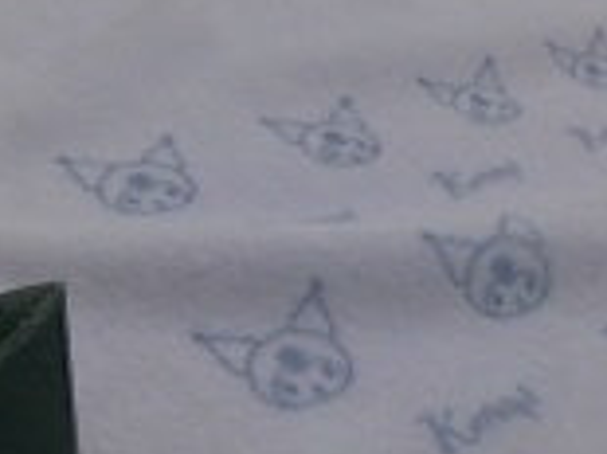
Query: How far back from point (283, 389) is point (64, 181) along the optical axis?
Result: 29 millimeters.
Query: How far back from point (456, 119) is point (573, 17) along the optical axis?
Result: 70 millimeters.
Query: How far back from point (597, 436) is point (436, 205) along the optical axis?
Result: 45 millimeters.
